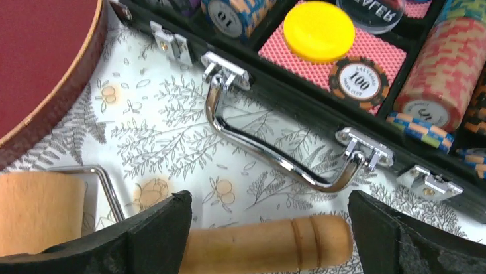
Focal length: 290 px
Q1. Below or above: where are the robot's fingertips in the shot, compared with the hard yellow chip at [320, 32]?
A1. Below

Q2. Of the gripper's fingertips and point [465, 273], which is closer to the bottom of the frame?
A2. Point [465, 273]

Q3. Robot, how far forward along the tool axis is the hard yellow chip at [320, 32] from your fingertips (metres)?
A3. Approx. 0.11 metres

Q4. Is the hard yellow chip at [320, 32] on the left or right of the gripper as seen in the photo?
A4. Right

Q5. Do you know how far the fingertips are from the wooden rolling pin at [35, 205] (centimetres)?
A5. Approx. 12 centimetres

